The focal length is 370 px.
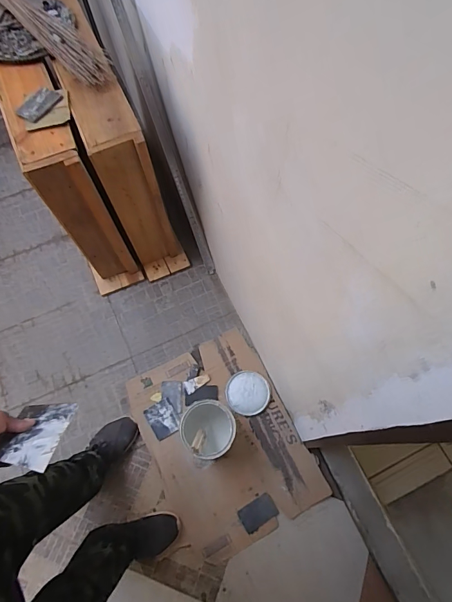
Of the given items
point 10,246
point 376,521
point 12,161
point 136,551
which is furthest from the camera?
point 12,161

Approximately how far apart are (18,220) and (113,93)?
0.969 meters

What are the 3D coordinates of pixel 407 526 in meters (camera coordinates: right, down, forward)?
(0.666, 0.829, 1.365)

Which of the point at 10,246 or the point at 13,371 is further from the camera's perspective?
the point at 10,246

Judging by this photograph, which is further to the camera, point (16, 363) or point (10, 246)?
point (10, 246)

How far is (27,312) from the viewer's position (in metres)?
1.564

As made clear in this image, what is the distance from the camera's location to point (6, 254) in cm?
167.5

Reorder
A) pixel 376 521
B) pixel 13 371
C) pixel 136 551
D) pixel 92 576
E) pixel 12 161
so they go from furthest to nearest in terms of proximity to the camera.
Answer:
pixel 12 161 > pixel 13 371 > pixel 376 521 > pixel 136 551 > pixel 92 576

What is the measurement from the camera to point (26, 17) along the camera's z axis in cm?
106.0

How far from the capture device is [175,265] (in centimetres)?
159.5

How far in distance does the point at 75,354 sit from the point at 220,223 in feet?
2.575

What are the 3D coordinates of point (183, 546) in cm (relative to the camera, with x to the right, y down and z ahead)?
(-13.7, 79.8, 120.7)

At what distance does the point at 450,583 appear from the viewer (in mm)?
1309

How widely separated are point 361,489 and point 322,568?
0.906 feet

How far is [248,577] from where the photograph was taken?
47.02 inches

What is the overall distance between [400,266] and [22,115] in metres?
1.038

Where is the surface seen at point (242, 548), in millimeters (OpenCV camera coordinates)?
(54, 811, 1214)

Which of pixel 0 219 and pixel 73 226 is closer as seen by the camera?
pixel 73 226

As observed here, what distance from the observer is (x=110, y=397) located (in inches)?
54.94

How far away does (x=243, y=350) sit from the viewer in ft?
4.729

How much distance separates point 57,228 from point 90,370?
27.56 inches

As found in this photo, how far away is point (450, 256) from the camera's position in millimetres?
343

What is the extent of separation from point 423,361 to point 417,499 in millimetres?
1262
